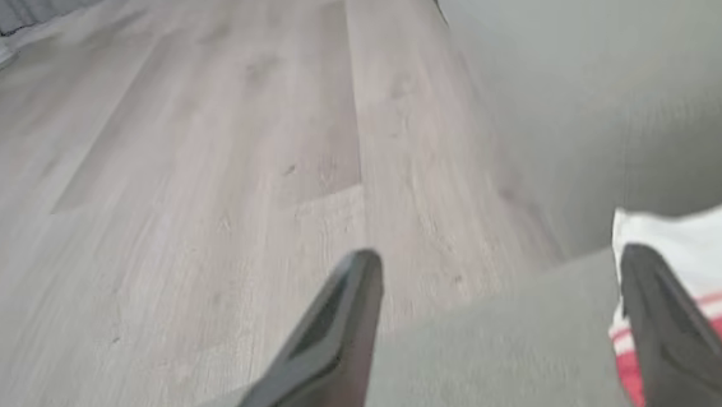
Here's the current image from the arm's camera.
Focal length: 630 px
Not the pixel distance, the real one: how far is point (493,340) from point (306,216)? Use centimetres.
About 88.2 cm apart.
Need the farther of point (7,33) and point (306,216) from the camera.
It's point (7,33).
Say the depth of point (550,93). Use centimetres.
Looks like 58.8 cm.
